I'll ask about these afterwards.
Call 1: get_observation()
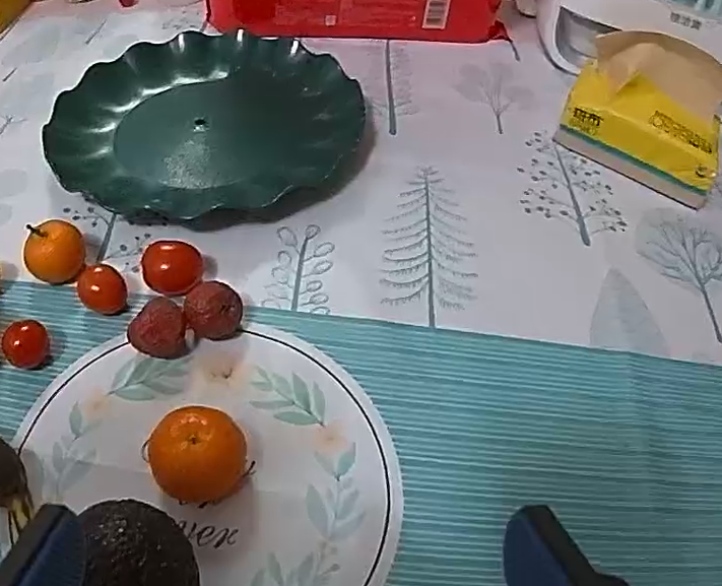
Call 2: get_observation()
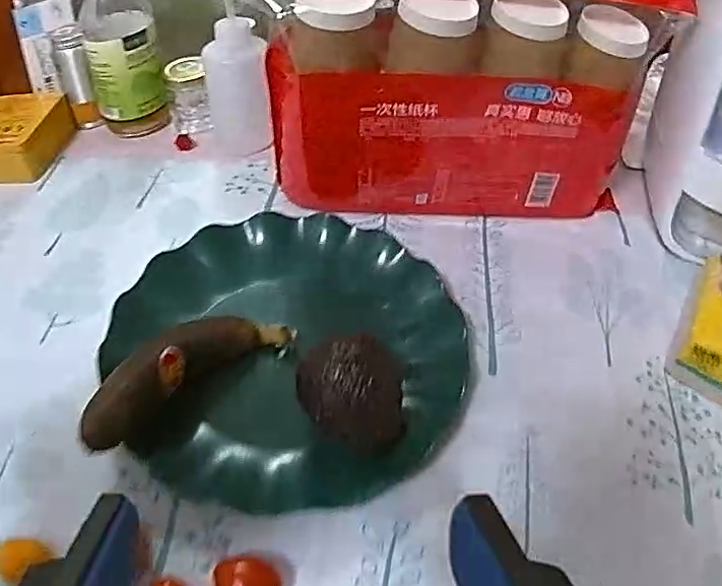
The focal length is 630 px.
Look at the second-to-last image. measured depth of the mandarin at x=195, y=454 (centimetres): 25.8
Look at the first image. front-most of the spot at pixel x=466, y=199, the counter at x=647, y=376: counter at x=647, y=376
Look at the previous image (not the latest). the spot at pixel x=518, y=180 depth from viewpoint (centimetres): 44.9
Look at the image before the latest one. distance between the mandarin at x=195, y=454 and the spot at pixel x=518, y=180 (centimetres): 31.0
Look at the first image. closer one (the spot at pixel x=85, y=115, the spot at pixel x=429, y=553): spot at pixel x=429, y=553
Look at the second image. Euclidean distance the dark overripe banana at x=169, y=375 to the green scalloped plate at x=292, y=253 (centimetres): 14.7
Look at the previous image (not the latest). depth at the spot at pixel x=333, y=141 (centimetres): 42.7
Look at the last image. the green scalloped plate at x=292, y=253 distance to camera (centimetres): 46.1
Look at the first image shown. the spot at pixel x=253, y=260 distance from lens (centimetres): 37.6
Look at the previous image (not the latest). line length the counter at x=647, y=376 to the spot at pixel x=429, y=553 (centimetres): 17.7
